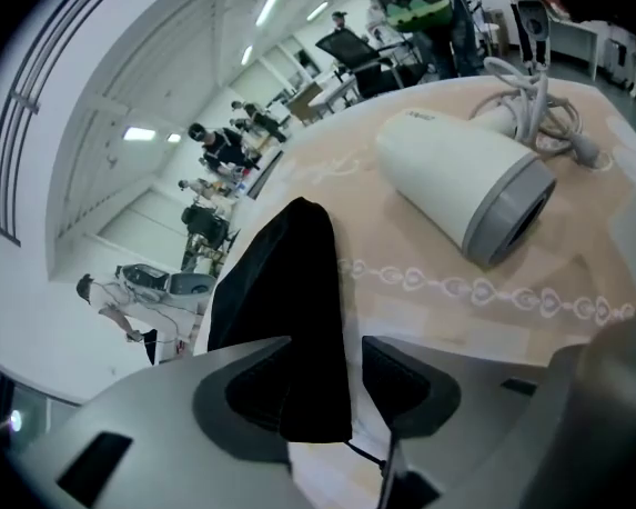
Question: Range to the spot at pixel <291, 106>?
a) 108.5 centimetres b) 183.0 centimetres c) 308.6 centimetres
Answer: c

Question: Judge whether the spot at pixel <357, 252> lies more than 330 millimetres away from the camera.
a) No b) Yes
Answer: a

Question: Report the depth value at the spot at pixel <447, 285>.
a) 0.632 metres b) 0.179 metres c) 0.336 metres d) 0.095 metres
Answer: d

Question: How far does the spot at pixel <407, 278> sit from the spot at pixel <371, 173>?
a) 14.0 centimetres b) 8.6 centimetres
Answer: a

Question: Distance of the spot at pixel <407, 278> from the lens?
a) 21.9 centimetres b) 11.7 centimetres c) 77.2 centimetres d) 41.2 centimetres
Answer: b

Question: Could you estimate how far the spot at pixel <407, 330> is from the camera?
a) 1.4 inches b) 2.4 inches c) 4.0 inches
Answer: c

